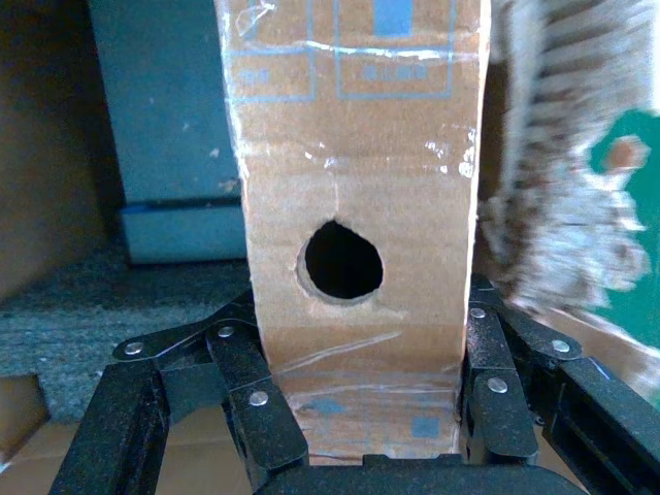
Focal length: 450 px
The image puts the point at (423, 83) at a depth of 8 cm.
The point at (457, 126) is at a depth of 9 cm.
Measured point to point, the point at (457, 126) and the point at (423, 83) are 1 cm apart.
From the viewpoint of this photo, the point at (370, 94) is 9 cm away.
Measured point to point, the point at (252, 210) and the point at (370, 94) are 3 cm apart.
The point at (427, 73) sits 8 cm from the camera.
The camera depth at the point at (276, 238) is 10 cm.
